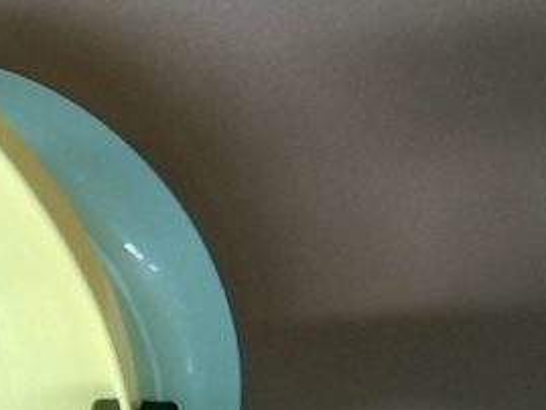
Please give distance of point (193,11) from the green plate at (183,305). About 8.0 cm
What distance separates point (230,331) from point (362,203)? About 5.2 cm
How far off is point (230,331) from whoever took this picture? About 21.7 cm
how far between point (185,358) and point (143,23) About 9.2 cm
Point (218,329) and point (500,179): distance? About 8.4 cm
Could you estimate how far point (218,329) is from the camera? About 21.7 cm
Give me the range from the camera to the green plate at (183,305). About 21.7 cm
